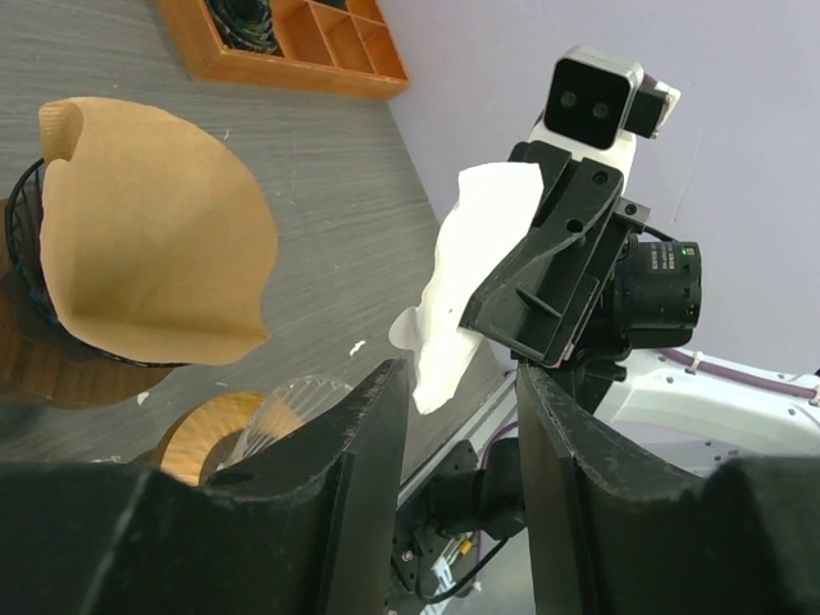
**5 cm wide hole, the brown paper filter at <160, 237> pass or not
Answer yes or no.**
no

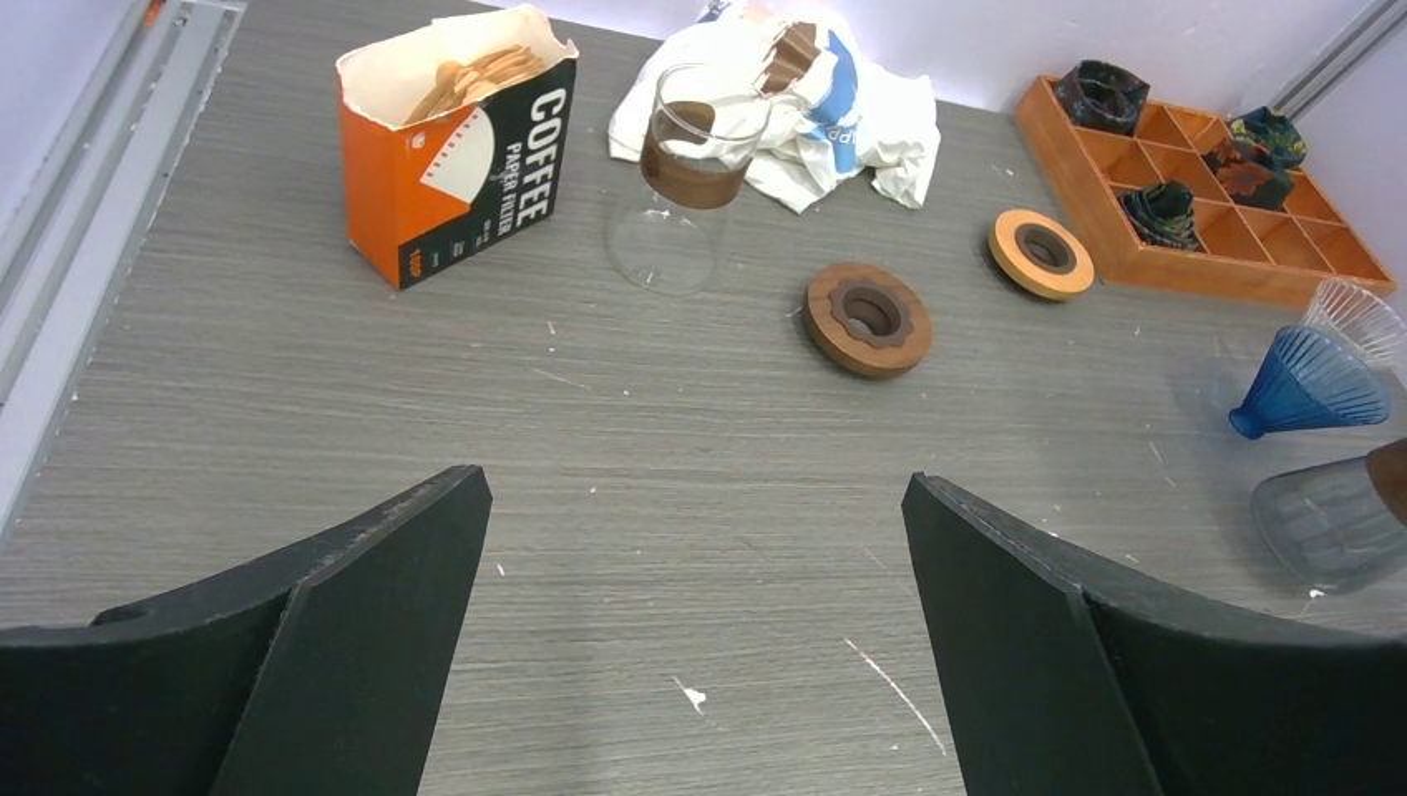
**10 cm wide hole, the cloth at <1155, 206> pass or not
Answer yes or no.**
yes

